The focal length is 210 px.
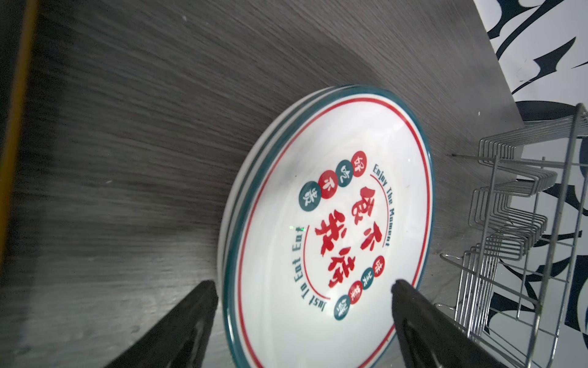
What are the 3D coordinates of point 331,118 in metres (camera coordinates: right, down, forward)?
(0.017, -0.031, 0.121)

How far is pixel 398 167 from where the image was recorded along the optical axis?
182mm

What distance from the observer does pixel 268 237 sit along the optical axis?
11.0cm

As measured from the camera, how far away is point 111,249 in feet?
0.324

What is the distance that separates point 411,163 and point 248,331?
17.2 cm

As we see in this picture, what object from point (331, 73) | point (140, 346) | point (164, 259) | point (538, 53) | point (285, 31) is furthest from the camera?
point (538, 53)

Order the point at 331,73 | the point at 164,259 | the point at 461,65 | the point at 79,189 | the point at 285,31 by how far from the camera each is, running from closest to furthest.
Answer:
the point at 79,189
the point at 164,259
the point at 285,31
the point at 331,73
the point at 461,65

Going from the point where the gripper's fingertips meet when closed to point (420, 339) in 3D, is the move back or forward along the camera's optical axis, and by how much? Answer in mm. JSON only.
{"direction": "back", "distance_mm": 26}

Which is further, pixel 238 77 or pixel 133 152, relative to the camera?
pixel 238 77

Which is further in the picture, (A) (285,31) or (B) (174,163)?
(A) (285,31)

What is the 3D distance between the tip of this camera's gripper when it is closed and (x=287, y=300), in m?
0.041

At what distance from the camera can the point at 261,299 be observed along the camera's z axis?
0.359 ft

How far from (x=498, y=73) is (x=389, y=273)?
1.422 feet

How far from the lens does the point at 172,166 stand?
10.9 cm

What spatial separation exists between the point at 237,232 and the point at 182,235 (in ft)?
0.153

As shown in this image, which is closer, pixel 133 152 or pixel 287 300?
pixel 133 152

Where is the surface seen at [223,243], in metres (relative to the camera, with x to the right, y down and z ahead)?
(-0.037, 0.030, 0.098)

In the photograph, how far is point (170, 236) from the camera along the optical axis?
11.2 cm

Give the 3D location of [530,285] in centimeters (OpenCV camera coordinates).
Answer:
(62.7, 28.3, 56.2)

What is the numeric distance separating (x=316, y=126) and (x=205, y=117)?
63 millimetres

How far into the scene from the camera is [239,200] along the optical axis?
9.5 centimetres

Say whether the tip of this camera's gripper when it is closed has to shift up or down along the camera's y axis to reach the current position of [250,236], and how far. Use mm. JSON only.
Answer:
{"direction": "up", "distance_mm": 24}

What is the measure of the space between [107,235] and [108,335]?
4.8cm

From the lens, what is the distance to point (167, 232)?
11.2cm

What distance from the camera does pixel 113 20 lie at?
9.0 centimetres

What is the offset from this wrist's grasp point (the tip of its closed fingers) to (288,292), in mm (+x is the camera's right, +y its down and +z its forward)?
(-7, 17, 34)
